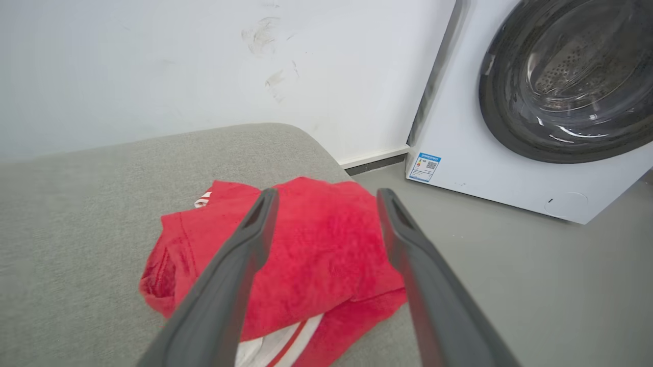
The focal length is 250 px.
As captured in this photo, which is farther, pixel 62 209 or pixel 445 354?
pixel 62 209

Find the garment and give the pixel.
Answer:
(317, 239)

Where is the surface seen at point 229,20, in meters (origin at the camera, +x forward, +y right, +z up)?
(0.450, -0.175, 0.294)

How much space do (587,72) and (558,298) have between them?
558 mm

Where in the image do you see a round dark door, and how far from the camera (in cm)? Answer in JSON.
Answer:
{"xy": [571, 76], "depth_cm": 57.9}

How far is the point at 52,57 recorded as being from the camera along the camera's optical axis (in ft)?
1.209

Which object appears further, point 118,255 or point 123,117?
point 123,117

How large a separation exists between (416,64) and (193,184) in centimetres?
66.1

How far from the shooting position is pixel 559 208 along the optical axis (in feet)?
2.778

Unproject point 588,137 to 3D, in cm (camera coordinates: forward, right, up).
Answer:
(64.0, 70.6, 11.6)

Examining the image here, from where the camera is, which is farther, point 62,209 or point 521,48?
point 521,48

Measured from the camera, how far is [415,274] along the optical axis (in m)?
0.072

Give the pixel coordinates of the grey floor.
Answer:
(535, 285)

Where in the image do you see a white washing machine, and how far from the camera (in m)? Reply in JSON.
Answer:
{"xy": [470, 162], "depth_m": 0.801}

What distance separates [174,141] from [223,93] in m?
0.190

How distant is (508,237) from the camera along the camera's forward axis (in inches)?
29.06

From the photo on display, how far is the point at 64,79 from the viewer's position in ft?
1.284

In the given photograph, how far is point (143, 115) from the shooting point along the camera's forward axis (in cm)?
47.7

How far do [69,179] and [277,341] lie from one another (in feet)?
1.044

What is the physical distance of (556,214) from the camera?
0.866m

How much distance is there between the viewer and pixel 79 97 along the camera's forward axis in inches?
16.32
